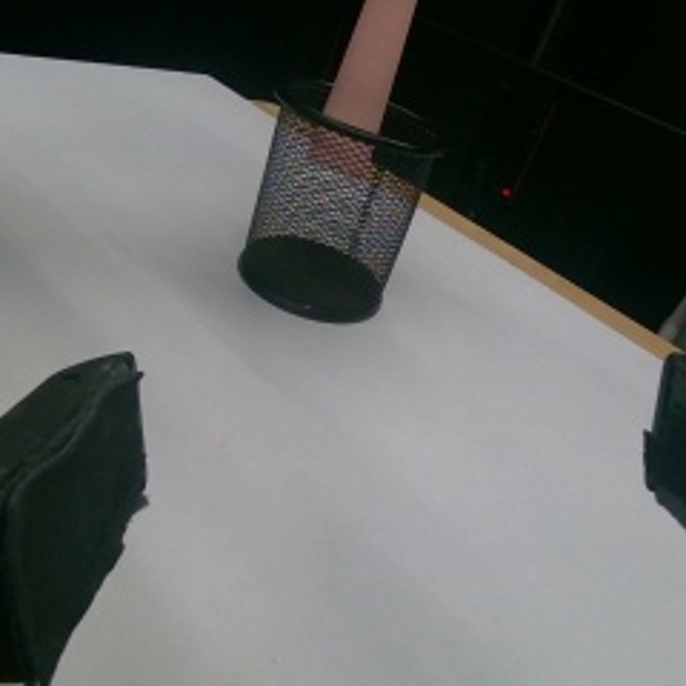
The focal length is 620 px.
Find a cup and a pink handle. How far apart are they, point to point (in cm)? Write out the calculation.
Cup: at (335, 215), depth ≈ 29.4 cm
Pink handle: at (370, 67), depth ≈ 28.2 cm
Offset in the image plane ≈ 6.7 cm
Depth offset = 29.4 - 28.2 = 1.2 cm
Straight-line distance = √(offset in the image plane² + depth offset²) = √(6.7² + 1.2²) = 6.8 cm
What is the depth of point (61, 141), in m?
0.404
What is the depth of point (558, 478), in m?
0.277
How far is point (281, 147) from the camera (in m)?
0.297
